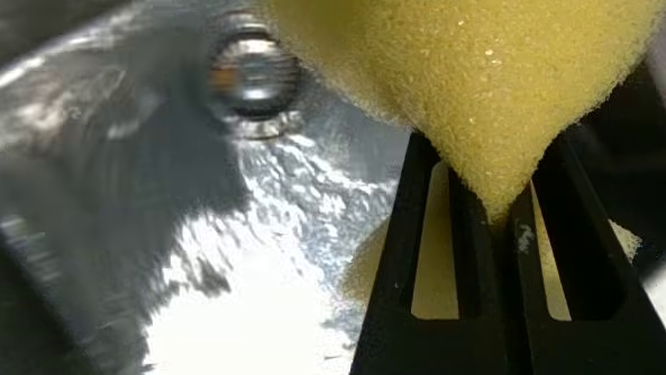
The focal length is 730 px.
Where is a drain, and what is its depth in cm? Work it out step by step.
Position in the image: (255, 72)
Endpoints: (208, 70), (301, 81)
Apparent size = √((301 − 208)² + (81 − 70)²) = 94 px
Real size ≈ 7.8 cm
Distance = focal length × real size ÷ apparent size = 730 × 7.8 ÷ 94 = 60.6 cm
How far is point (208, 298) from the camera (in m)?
0.568
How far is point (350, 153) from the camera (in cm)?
63.3
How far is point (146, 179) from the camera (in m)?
0.571
